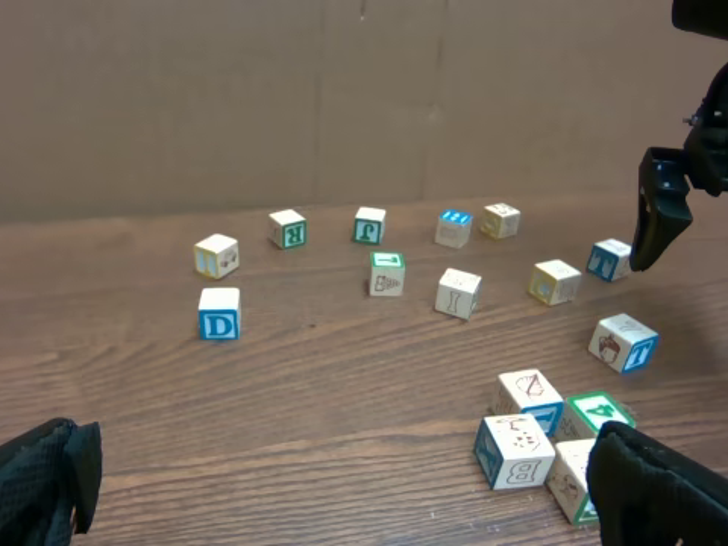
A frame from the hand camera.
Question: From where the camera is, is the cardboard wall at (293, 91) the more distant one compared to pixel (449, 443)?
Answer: yes

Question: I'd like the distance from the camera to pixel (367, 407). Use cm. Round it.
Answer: The depth is 33 centimetres.

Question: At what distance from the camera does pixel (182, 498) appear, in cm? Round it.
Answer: 26 centimetres.

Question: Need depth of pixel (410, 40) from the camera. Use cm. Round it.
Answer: 57 centimetres from the camera.

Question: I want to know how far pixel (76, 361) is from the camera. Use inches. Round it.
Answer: It's about 14 inches away.

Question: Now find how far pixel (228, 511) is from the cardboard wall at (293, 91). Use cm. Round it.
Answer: roughly 45 centimetres

